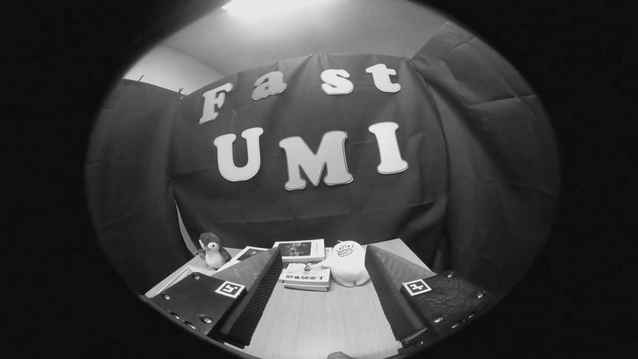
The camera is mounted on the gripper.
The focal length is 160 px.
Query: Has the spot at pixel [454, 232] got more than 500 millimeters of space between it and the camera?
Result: Yes
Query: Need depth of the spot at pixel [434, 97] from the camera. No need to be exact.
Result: ~744 millimeters
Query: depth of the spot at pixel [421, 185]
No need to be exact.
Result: ~801 millimeters
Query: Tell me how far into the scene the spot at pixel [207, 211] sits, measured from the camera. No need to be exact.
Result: ~893 millimeters
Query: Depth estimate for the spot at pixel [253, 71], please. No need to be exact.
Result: ~793 millimeters
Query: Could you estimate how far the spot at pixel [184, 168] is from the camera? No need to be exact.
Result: ~846 millimeters
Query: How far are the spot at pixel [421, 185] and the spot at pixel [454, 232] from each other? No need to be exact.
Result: ~397 millimeters
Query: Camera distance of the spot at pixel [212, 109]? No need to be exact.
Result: ~820 millimeters
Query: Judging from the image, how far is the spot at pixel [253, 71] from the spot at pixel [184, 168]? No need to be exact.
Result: ~927 millimeters
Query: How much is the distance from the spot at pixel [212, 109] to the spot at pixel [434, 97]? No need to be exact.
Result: ~1527 millimeters
